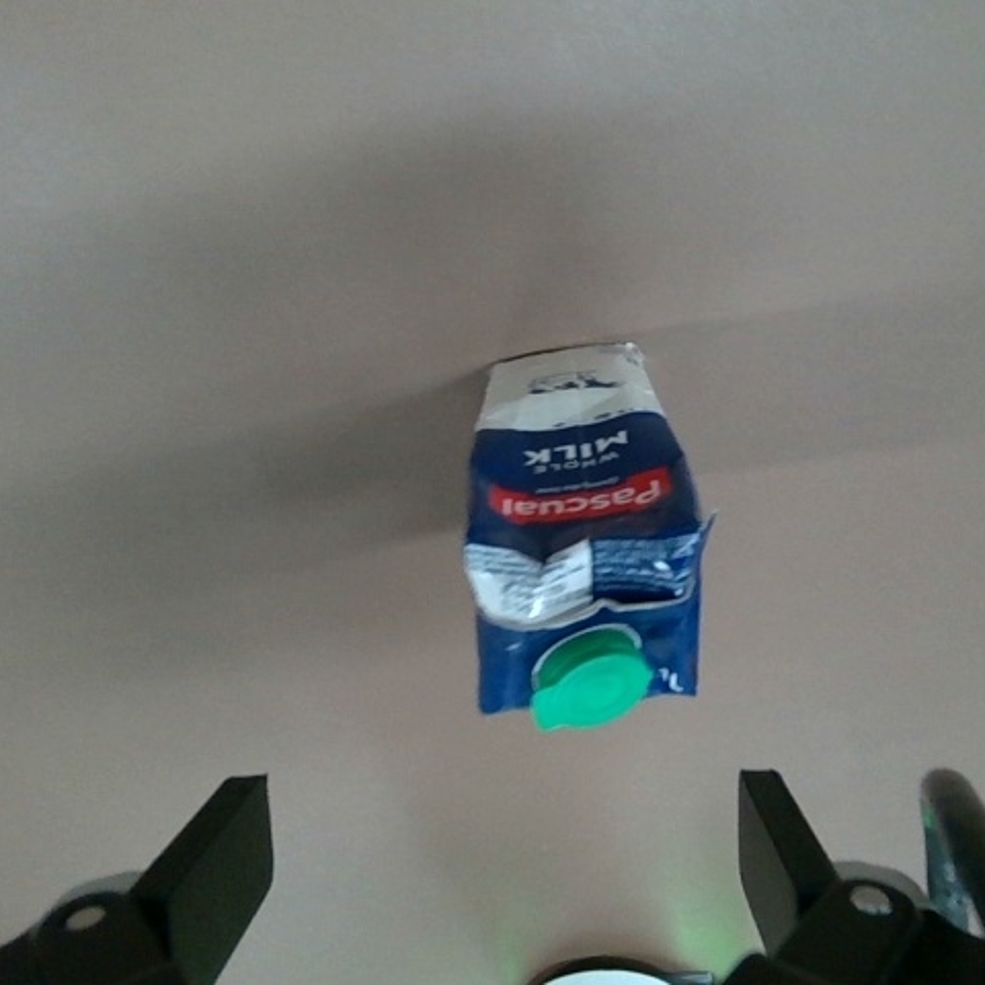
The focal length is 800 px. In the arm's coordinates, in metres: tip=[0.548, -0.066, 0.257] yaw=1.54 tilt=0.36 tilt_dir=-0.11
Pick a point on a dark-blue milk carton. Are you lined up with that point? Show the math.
Dark-blue milk carton: at (585, 534)
Where the gripper would land: (520, 619)
Error right in the picture ≈ 0.017 m
Error up in the picture ≈ 0.020 m
Picture right, in the arm's axes = (cos(yaw), sin(yaw)) = (cos(1.54), sin(1.54)) = (0.031, 1.000)
Picture up, in the arm's axes = (-sin(yaw), cos(yaw)) = (-1.000, 0.031)
Move = error right × picture right + error up × picture up = 0.017 × (0.031, 1.000) + 0.020 × (-1.000, 0.031) = (-0.019, 0.018) m
Target = tip + move = (0.548, -0.066) + (-0.019, 0.018) = (0.529, -0.048) m
Length of the move = √((-0.019)² + 0.018²) = 0.026 m
Lined up (within 0.02 m)? 0.026 ≥ 0.02, so no
